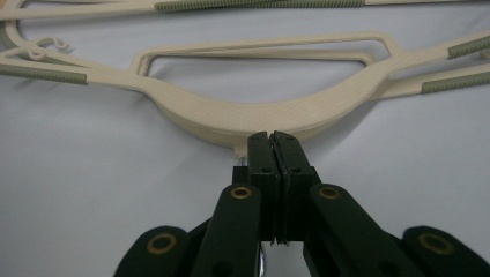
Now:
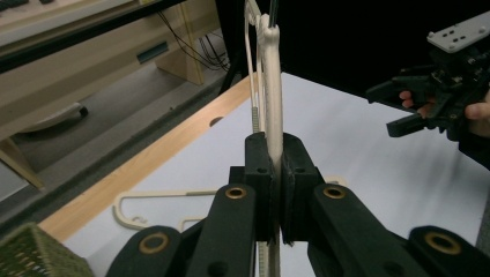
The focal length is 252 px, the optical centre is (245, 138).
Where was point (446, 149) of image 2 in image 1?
out of view
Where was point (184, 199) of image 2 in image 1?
[159, 12]
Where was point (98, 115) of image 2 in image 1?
out of view
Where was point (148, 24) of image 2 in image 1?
out of view
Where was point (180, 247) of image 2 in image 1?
on the gripper
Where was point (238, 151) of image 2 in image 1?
out of view
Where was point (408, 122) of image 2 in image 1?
moved
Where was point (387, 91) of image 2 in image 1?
moved
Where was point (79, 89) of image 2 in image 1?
out of view
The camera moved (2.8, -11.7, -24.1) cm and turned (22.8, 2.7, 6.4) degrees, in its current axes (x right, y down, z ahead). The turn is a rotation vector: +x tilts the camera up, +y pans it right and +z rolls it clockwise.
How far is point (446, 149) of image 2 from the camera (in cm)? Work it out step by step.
Match in image 1: out of view, so can't triangulate
Depth ≈ 46.2 cm
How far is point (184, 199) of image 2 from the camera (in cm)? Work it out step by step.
Match in image 1: (159, 12)
Lens distortion: small
Without the rotation = (159, 12) rotated by (-22.8, -2.7, -6.4) degrees = (148, 130)
Parallax in y = 130 − 199 = -69 px
Pixels from centre = 130 − 138 = -8 px
Depth = (focal length × move down − pixels from centre × move ahead) ÷ parallax = (252 × (-11.7) − (-8) × (-24.1)) ÷ (-69) = (-2948.4 − 192.8) ÷ (-69) = -3141.2 ÷ (-69) = 45.5 cm
